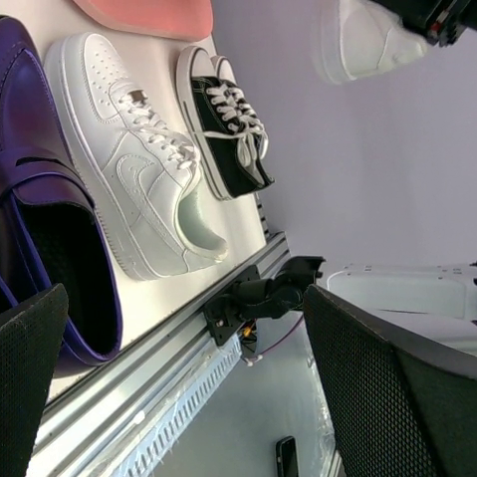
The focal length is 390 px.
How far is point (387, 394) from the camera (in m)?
0.08
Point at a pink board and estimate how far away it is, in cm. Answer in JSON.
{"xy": [186, 20], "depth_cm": 62.8}
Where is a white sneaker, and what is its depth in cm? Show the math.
Position in the image: (137, 166)
Opposite edges: (83, 35), (185, 272)
Size in pixels = sqrt((185 - 83)^2 + (272 - 35)^2) = 258 px
Physical size ≈ 26.7 cm
Distance from the camera = focal length * physical size / size in pixels = 390 * 26.7 / 258 = 40.4 cm
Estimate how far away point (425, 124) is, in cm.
73.8
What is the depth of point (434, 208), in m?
0.77
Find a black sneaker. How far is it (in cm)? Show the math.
Position in the image: (228, 139)
Opposite edges: (193, 46), (247, 193)
Size in pixels = sqrt((247 - 193)^2 + (193 - 46)^2) = 157 px
Physical size ≈ 24.8 cm
Distance from the camera = focal length * physical size / size in pixels = 390 * 24.8 / 157 = 61.6 cm
